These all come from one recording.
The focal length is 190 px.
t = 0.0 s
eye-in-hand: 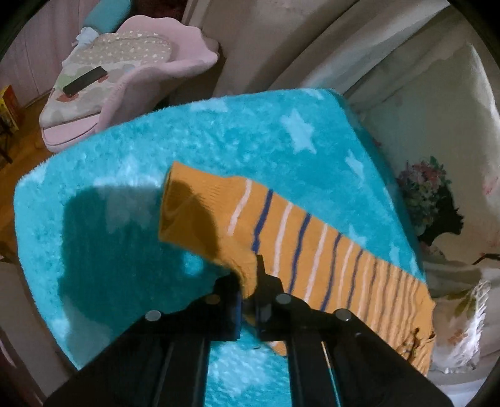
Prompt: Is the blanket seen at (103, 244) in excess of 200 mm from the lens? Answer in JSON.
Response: {"value": false}

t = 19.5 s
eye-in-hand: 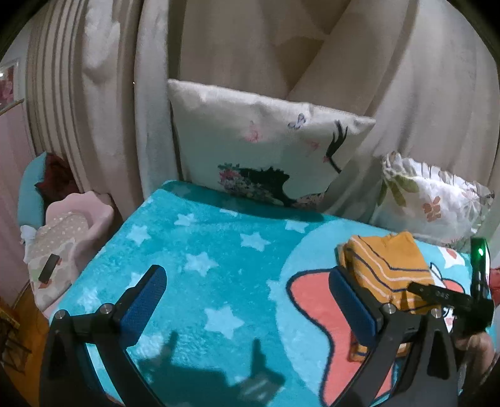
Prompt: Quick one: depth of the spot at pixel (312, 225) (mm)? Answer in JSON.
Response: {"value_mm": 423}

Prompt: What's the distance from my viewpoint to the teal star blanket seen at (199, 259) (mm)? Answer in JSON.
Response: {"value_mm": 327}

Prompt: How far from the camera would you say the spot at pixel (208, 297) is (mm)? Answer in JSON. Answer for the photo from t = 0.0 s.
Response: {"value_mm": 76}

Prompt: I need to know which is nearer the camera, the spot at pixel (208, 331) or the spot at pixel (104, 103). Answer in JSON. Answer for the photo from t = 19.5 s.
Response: {"value": "spot at pixel (208, 331)"}

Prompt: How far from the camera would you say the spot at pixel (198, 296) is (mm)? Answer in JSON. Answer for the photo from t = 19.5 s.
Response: {"value_mm": 271}

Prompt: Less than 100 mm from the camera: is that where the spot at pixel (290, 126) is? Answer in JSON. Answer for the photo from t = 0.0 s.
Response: {"value": false}

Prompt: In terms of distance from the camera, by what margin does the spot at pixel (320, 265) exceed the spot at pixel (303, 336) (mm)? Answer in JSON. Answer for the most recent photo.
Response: {"value_mm": 108}

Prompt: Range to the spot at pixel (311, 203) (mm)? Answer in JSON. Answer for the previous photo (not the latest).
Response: {"value_mm": 174}

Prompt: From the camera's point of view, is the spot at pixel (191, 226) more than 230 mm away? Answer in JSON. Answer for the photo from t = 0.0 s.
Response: {"value": false}

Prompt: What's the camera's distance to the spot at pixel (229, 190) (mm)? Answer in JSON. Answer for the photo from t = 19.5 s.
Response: {"value_mm": 450}

